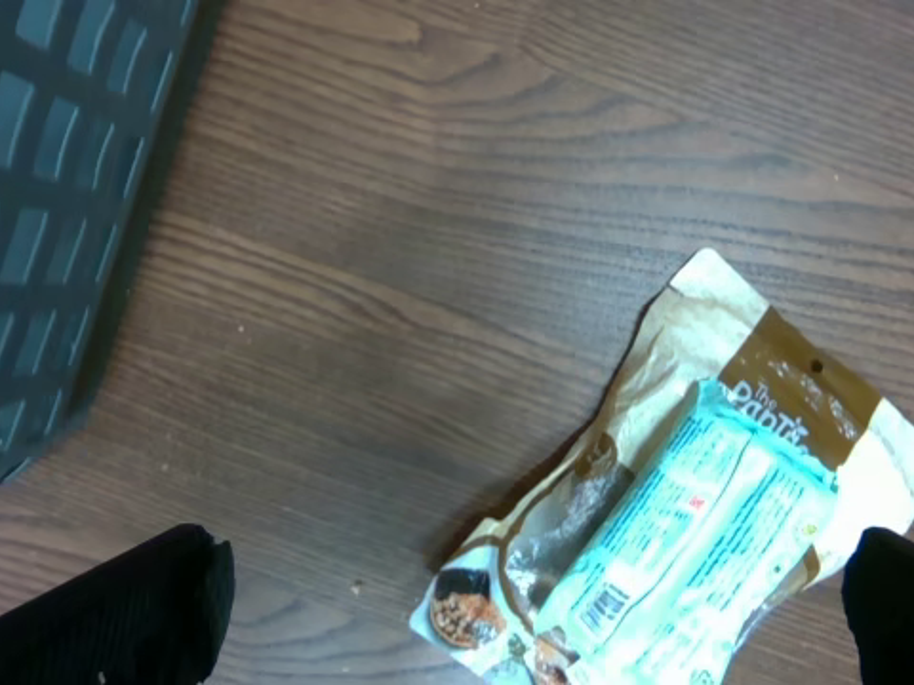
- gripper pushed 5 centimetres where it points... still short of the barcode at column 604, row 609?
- yep
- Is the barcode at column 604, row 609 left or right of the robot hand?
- Horizontally, the barcode at column 604, row 609 is offset from the gripper to the right.
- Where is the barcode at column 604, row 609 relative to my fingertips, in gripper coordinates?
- The fingertips will meet the barcode at column 604, row 609 after a gripper-frame move of 3.7 centimetres to the right, 13.9 centimetres down and 11.0 centimetres forward.
